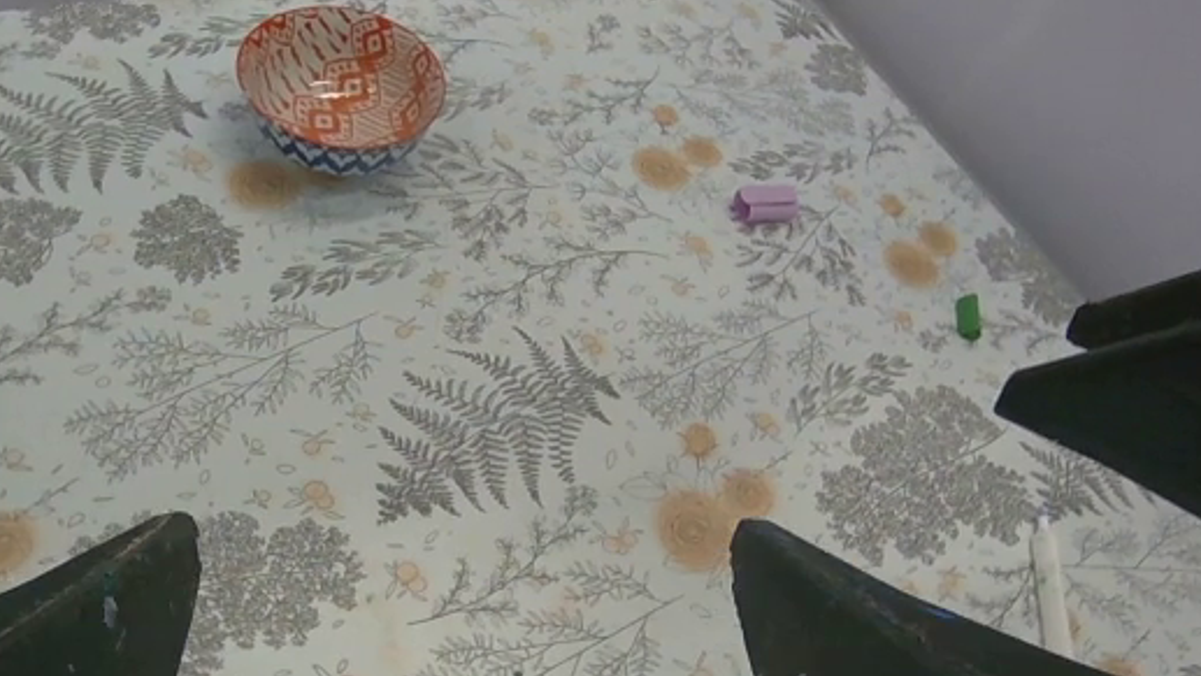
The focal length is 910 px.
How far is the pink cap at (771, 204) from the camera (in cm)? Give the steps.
True size ≈ 4.4 cm
Endpoints: (732, 204), (797, 204)
Size in pixels = 797 - 732 = 65 px
Distance from the camera = focal length * true size / size in pixels = 910 * 4.4 / 65 = 61.6 cm
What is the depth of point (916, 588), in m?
0.48
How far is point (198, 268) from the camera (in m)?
0.49
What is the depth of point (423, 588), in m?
0.43
